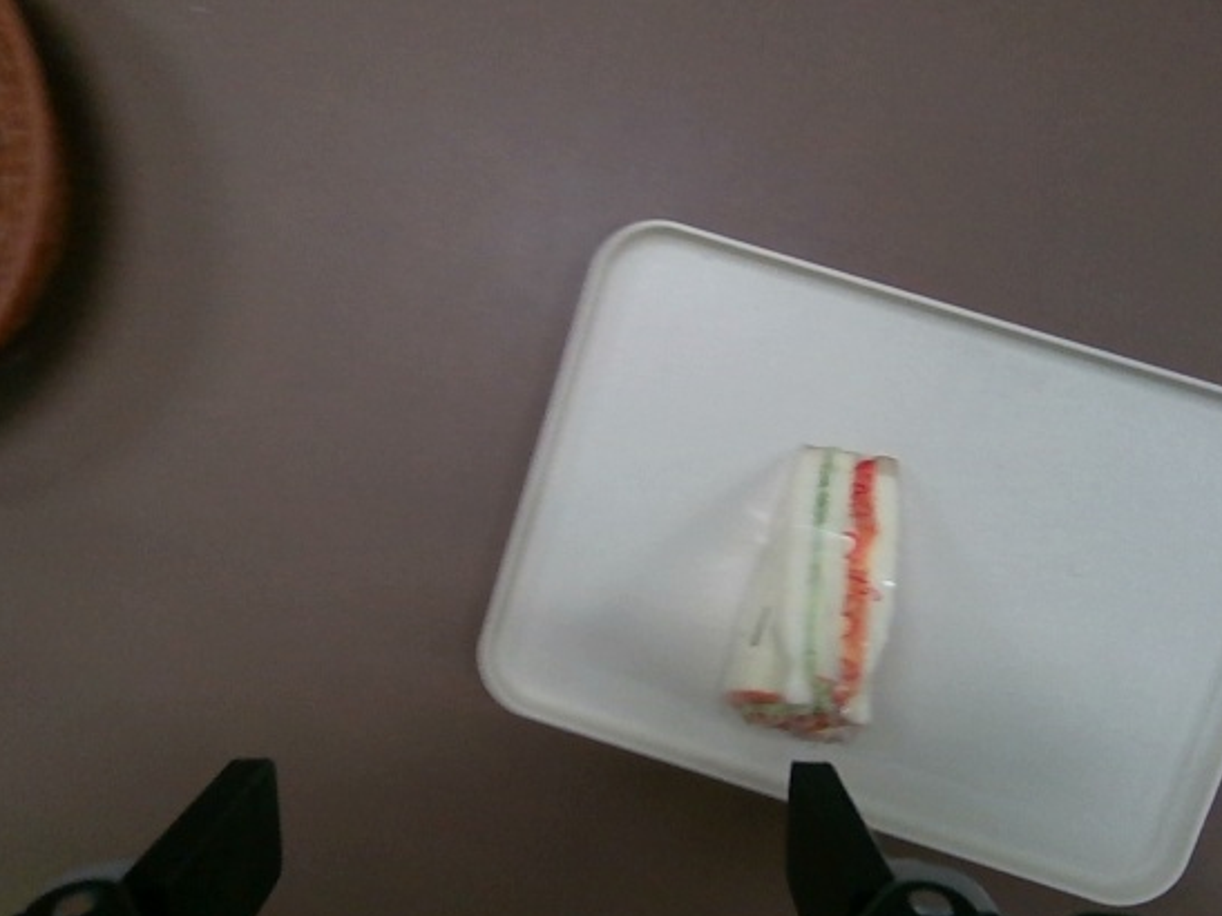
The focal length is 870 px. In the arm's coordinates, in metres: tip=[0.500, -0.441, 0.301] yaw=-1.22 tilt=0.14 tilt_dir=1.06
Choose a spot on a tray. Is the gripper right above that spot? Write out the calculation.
Tray: pixel (1091, 528)
Spot straight below the gripper: (630, 560)
Error right in the picture: about 0.231 m
Error up in the picture: about 0.015 m
Picture right, in the arm's axes = (cos(yaw), sin(yaw)) = (cos(-1.22), sin(-1.22)) = (0.344, -0.939)
Picture up, in the arm's axes = (-sin(yaw), cos(yaw)) = (0.939, 0.344)
Move = error right * picture right + error up * picture up = 0.231 * (0.344, -0.939) + 0.015 * (0.939, 0.344) = (0.094, -0.212) m
New position = tip + move = (0.500, -0.441) + (0.094, -0.212) = (0.594, -0.653) m
Distance to move = sqrt(0.094^2 + (-0.212)^2) = 0.232 m
Lined up (within 0.02 m)? 0.232 >= 0.02, so no
